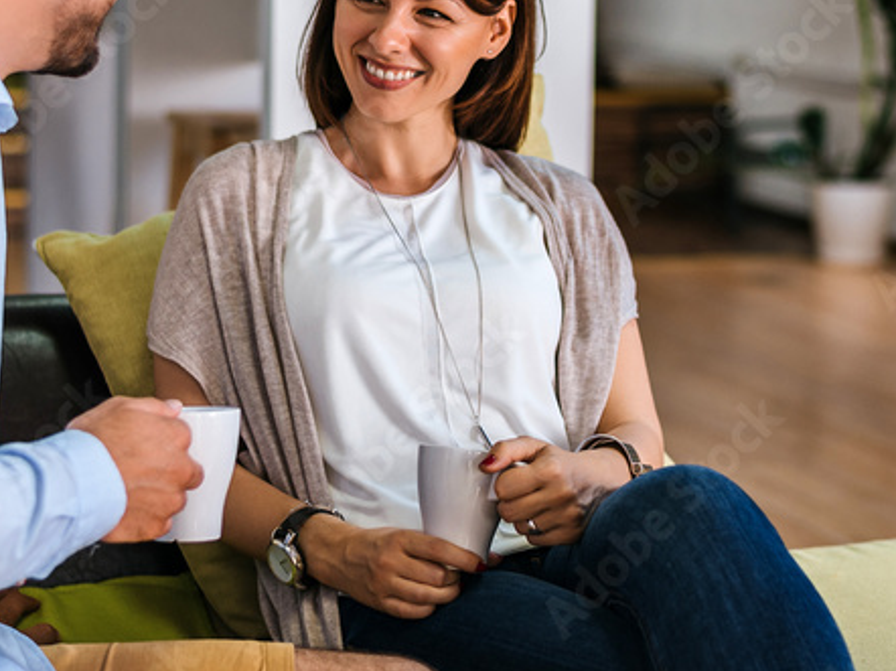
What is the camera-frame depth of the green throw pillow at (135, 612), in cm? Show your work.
Opposite edges: (20, 625), (213, 617)
Actual size parallel to the image plane ≈ 19.9 cm
Apparent size = √((213 - 20)² + (625 - 617)²) = 193 px
Focal length ≈ 1890 px
Depth = focal length · actual size / apparent size = 1890 · 19.9 / 193 = 194.9 cm
